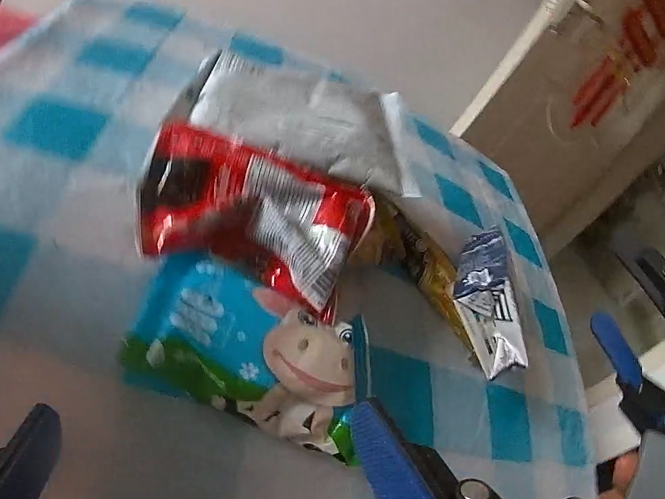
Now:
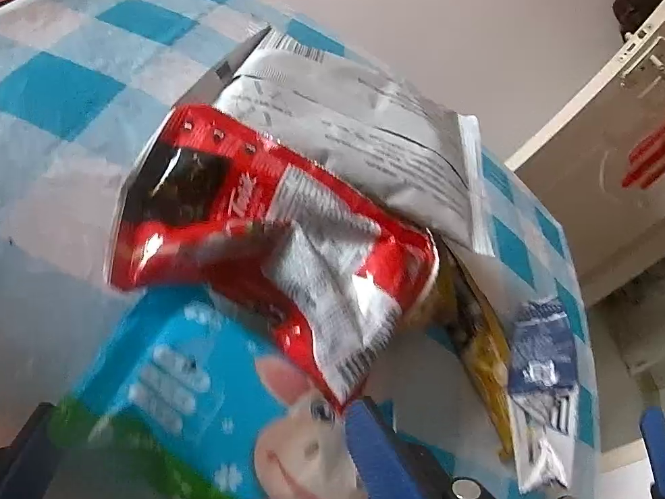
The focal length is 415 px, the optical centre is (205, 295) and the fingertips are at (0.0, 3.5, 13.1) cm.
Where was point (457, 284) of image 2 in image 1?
[401, 227]
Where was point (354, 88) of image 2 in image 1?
[292, 90]
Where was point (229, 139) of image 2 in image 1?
[206, 144]
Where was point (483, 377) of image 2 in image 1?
[439, 298]
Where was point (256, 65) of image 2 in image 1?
[214, 86]
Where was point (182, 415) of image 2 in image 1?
[209, 333]
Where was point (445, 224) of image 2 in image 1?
[377, 180]
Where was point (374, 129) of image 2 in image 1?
[312, 119]
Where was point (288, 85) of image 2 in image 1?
[241, 97]
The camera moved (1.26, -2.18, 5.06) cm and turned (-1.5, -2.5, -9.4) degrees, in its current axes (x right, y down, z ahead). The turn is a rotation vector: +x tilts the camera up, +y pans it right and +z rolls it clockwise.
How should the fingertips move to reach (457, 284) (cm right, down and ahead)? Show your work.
Same point in image 1: (401, 227)
Lens distortion: too large to triangulate
Depth by eye ~ 18.9 cm
Right of the camera ~ 13.2 cm
Down from the camera ~ -0.6 cm
Offset = (right, down, depth) - fingertips = (13.2, -0.6, 18.9) - (0.0, 3.5, 13.1) = (13.2, -4.1, 5.8) cm
Would closing now pinch that exact spot? no
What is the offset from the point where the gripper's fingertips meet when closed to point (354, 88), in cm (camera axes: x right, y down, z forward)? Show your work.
Same point in image 1: (292, 90)
Lens distortion: too large to triangulate
Depth by eye ~ 16.3 cm
Right of the camera ~ 6.8 cm
Down from the camera ~ -9.4 cm
Offset = (right, down, depth) - fingertips = (6.8, -9.4, 16.3) - (0.0, 3.5, 13.1) = (6.8, -12.9, 3.2) cm
Would closing now pinch that exact spot? no
